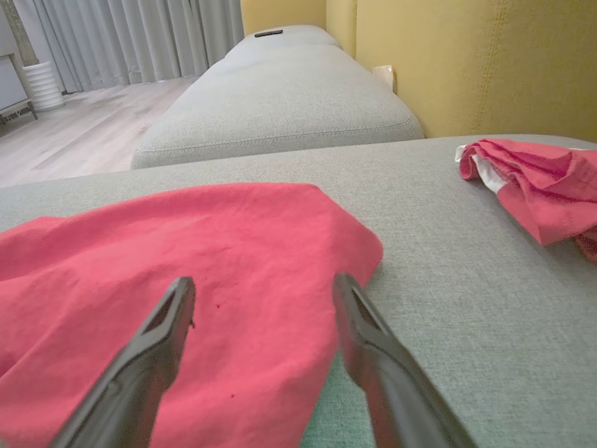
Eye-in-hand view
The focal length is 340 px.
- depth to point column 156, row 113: 91.3 inches.
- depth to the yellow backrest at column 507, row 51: 19.8 inches.
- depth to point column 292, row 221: 7.8 inches.
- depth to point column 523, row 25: 18.9 inches.
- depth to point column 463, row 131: 23.1 inches.
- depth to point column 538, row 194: 8.5 inches.
